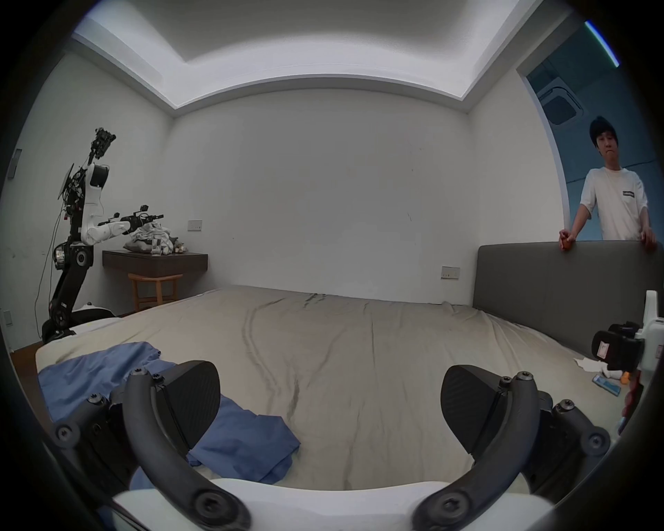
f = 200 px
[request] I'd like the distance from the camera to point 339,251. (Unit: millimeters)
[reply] 1417 mm from the camera.
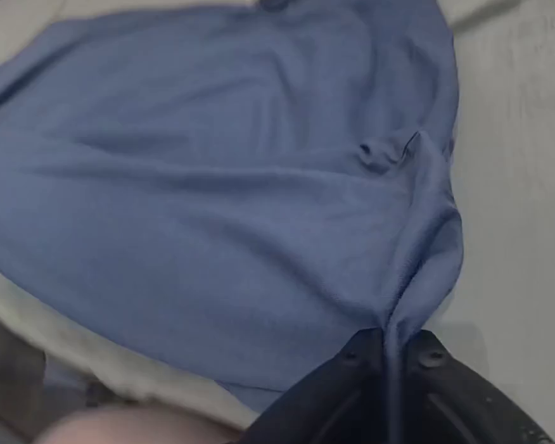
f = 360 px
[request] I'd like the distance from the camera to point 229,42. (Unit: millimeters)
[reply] 317 mm from the camera.
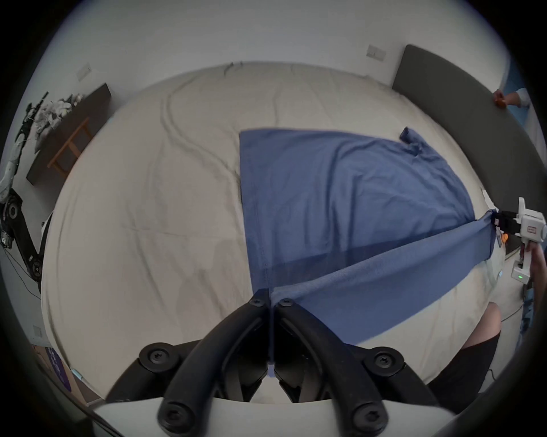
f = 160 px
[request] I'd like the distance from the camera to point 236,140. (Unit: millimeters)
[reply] 290 mm from the camera.
